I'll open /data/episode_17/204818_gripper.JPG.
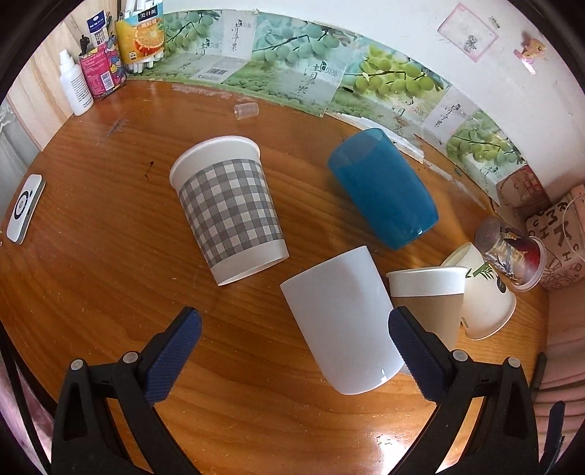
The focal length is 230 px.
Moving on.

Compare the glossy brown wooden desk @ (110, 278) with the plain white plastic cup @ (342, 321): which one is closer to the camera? The plain white plastic cup.
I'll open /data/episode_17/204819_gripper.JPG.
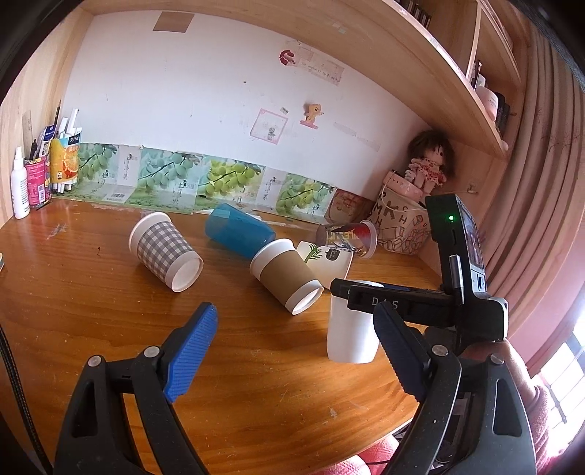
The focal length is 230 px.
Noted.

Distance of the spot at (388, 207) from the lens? 570 mm.
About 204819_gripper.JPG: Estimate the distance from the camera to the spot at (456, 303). 117 mm.
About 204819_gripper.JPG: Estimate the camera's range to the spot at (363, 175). 629 mm.
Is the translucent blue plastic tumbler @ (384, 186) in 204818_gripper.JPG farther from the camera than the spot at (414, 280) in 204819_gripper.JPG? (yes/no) No.
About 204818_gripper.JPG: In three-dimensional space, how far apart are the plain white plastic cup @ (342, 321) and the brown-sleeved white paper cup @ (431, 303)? 64 mm.
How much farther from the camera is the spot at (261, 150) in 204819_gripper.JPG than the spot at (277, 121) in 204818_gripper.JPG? 263 mm.
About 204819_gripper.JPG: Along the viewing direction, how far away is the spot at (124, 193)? 385 mm.
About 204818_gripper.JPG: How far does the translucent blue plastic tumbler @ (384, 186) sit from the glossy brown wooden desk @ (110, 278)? 245 mm.
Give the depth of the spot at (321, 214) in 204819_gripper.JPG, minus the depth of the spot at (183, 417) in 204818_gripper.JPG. 532 mm.
